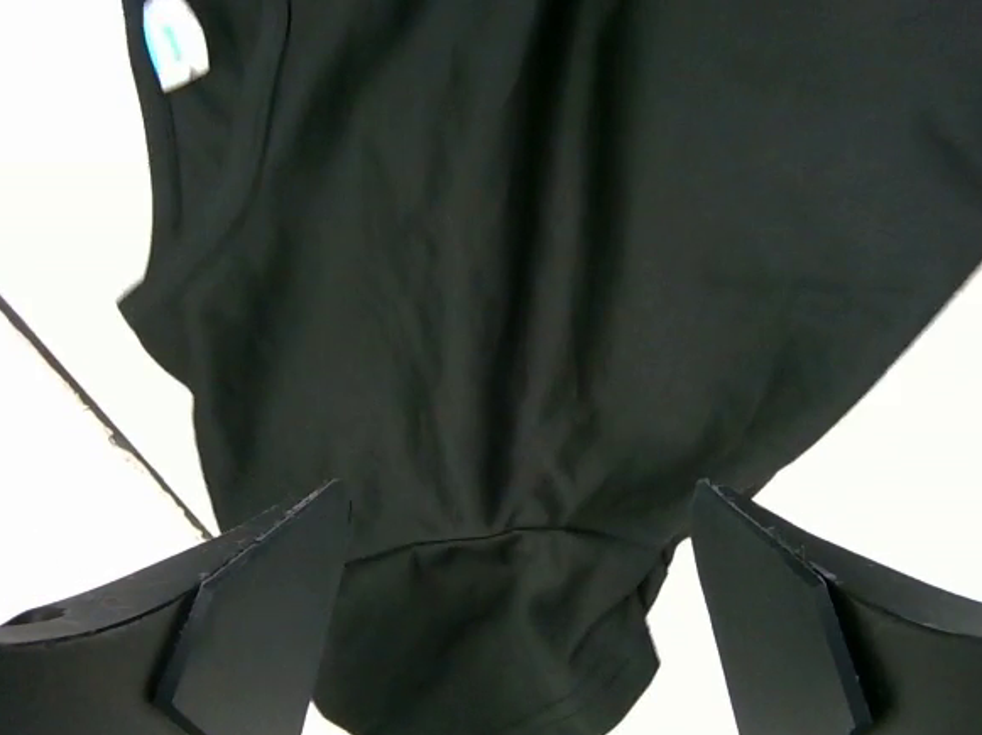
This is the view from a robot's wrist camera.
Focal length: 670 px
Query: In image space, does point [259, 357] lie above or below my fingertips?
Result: above
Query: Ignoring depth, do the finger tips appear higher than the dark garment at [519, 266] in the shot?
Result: no
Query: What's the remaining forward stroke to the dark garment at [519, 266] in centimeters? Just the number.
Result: 10.7
